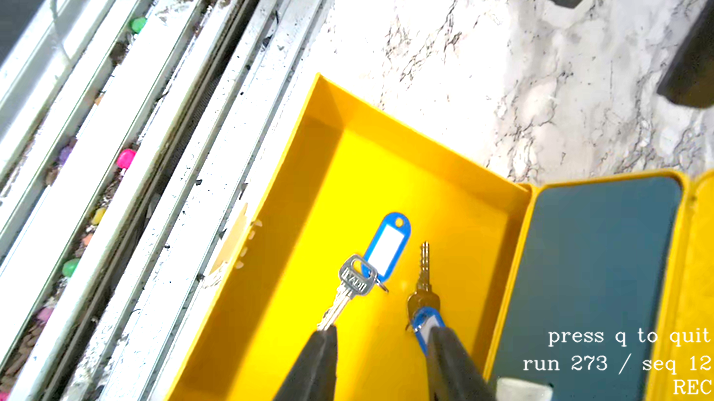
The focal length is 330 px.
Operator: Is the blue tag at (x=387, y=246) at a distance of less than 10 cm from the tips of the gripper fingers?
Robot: no
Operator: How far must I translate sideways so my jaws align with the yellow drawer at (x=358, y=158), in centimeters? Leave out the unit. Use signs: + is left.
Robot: 1.2
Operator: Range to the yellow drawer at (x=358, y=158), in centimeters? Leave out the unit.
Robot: 23.7
